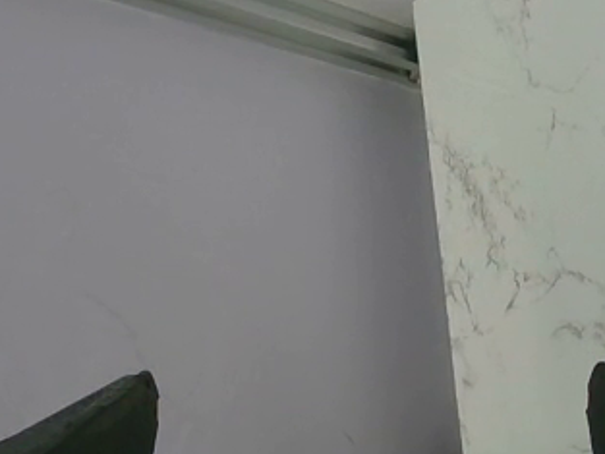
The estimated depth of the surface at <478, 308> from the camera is 44.9 cm.
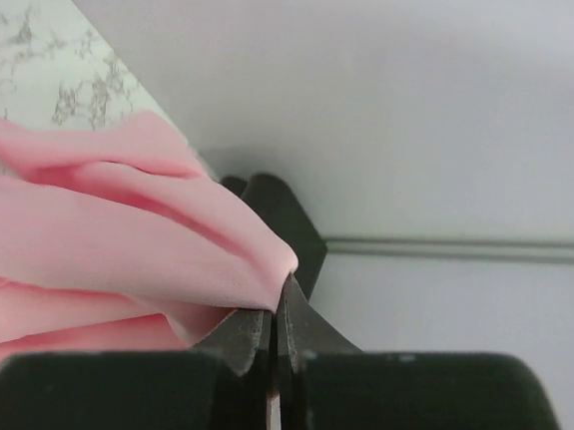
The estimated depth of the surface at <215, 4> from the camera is 41.4 cm.
